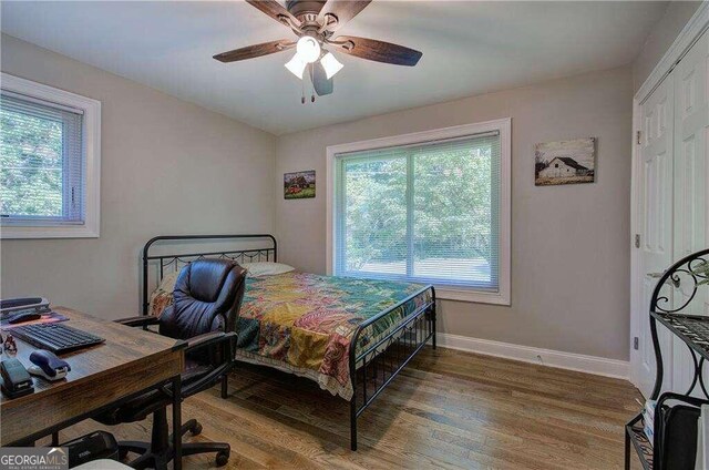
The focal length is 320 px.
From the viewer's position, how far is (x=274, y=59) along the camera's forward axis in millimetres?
2432

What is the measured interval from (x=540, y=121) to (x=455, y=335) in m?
2.14

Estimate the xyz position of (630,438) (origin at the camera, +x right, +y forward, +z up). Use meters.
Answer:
(1.05, 1.20, -0.77)

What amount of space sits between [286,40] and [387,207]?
212 cm

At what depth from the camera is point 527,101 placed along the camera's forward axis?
2838 mm

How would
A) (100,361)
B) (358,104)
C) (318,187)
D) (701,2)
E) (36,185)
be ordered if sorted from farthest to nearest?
(318,187), (358,104), (36,185), (701,2), (100,361)

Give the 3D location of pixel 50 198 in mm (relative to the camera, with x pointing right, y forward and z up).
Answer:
(-2290, 2383, 271)

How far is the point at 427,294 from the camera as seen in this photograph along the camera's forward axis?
118 inches

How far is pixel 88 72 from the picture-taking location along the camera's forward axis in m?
2.52

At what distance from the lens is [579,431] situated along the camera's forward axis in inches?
73.8

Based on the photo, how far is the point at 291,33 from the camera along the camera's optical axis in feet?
7.00

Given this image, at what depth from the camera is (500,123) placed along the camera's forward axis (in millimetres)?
2932

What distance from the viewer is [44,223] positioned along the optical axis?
232 centimetres

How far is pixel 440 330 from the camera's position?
3.25 meters

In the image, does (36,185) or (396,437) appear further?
(36,185)

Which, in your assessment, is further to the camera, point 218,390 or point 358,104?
point 358,104

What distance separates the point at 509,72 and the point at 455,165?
0.91 m

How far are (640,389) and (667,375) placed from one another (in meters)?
0.62

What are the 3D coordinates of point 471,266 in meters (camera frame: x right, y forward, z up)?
(1.16, 3.15, -0.31)

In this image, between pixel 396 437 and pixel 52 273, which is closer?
pixel 396 437

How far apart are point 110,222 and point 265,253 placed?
1.79m

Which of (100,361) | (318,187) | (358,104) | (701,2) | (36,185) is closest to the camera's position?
(100,361)

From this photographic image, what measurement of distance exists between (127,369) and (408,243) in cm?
281
